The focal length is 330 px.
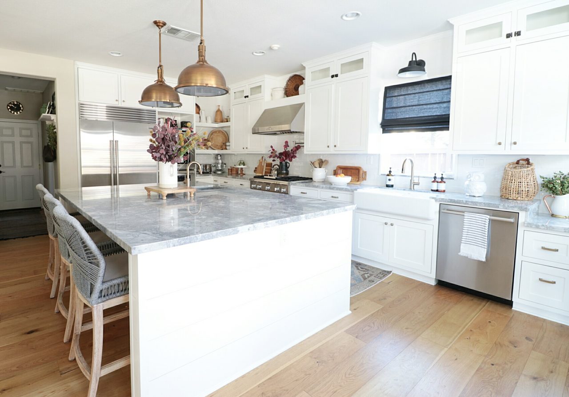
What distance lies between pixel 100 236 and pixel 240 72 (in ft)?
11.6

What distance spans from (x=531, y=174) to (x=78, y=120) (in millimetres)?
5631

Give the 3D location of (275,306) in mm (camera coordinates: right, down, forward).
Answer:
(-54, 678, 2061)

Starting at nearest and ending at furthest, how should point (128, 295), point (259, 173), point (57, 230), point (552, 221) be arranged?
point (128, 295)
point (57, 230)
point (552, 221)
point (259, 173)

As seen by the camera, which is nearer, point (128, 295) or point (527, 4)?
point (128, 295)

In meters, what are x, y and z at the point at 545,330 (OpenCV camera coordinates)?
(1.91, 0.97, 2.41)

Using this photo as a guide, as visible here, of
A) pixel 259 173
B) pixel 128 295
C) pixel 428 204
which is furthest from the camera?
pixel 259 173

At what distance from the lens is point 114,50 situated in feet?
13.8

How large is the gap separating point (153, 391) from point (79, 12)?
10.9ft

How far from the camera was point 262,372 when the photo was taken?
193cm

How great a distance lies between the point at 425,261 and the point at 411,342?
116 centimetres

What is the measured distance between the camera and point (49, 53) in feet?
14.4

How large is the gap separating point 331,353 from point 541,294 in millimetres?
1762

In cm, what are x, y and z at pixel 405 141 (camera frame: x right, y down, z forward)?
(148, -70, 405)

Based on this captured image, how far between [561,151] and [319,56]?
9.36ft

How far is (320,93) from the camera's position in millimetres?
4445

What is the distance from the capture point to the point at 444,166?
12.1 feet

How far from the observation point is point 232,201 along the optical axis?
2.55m

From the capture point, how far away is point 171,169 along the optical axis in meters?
2.72

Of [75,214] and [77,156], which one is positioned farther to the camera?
[77,156]

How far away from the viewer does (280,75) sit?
5.38 m

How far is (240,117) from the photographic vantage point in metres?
5.88

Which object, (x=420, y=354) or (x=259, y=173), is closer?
(x=420, y=354)
